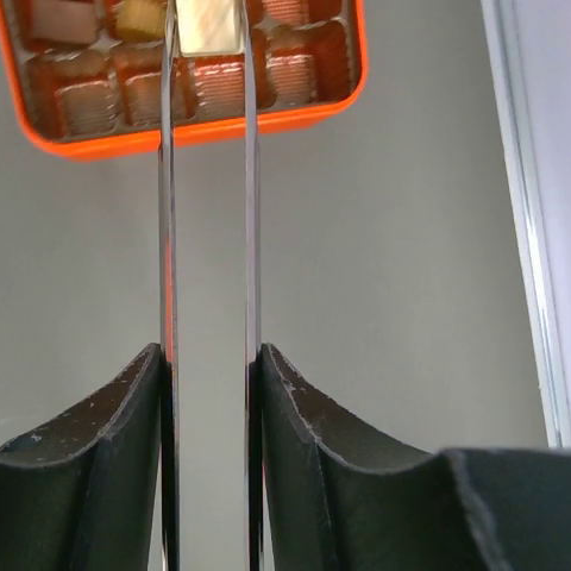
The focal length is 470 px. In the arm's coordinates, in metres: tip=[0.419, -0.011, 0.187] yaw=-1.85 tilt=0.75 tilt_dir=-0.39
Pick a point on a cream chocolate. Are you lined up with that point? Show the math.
Cream chocolate: at (209, 26)
Spot straight below the gripper: (188, 288)
Offset right in the image ≈ 0.000 m
Offset up in the image ≈ 0.104 m
Image right, in the arm's axes = (cos(yaw), sin(yaw)) = (cos(-1.85), sin(-1.85)) = (-0.276, -0.961)
Image up, in the arm's axes = (-sin(yaw), cos(yaw)) = (0.961, -0.276)
Move = offset right × image right + offset up × image up = 0.000 × (-0.276, -0.961) + 0.104 × (0.961, -0.276) = (0.100, -0.029) m
Goal = tip + move = (0.419, -0.011) + (0.100, -0.029) = (0.519, -0.040) m
Length of the move = √(0.100² + (-0.029)²) = 0.104 m
Lined up (within 0.02 m)? 0.104 ≥ 0.02, so no
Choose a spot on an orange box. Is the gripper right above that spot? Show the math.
Orange box: at (200, 131)
Spot straight below the gripper: (188, 288)
Offset right in the image ≈ 0.004 m
Offset up in the image ≈ 0.091 m
Image right, in the arm's axes = (cos(yaw), sin(yaw)) = (cos(-1.85), sin(-1.85)) = (-0.276, -0.961)
Image up, in the arm's axes = (-sin(yaw), cos(yaw)) = (0.961, -0.276)
Move = offset right × image right + offset up × image up = 0.004 × (-0.276, -0.961) + 0.091 × (0.961, -0.276) = (0.086, -0.029) m
Goal = tip + move = (0.419, -0.011) + (0.086, -0.029) = (0.505, -0.040) m
Length of the move = √(0.086² + (-0.029)²) = 0.091 m
Lined up (within 0.02 m)? 0.091 ≥ 0.02, so no
